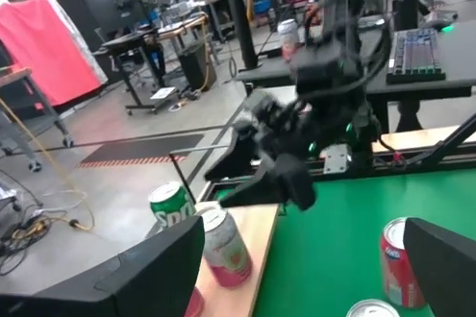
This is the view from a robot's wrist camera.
(1) Sweeping a ruler's edge top-to-bottom across the picture, which object does it meet first, the green can seen at (172, 207) or the red can seen at (401, 286)?
Solution: The green can
(2) If you tore the picture into two strips with a vertical tear separating the green can seen at (172, 207) from the red can seen at (401, 286), which strip would the green can seen at (172, 207) be on, the left or right strip?
Solution: Left
(3) With pixel rows counted downward from the top edge, which has the larger row number, the red can seen at (401, 286) or the green can seen at (172, 207)?
Solution: The red can
